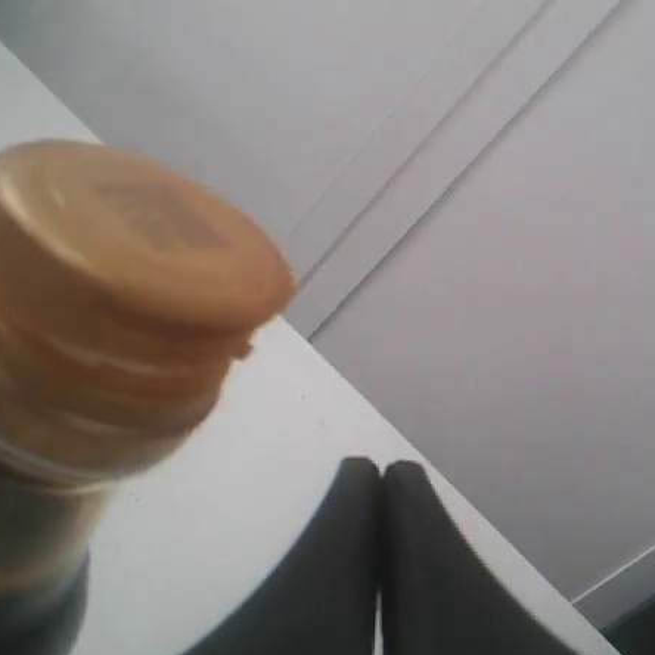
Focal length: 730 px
Input: On which side, left or right, of the fingers is the bottle?
Output: left
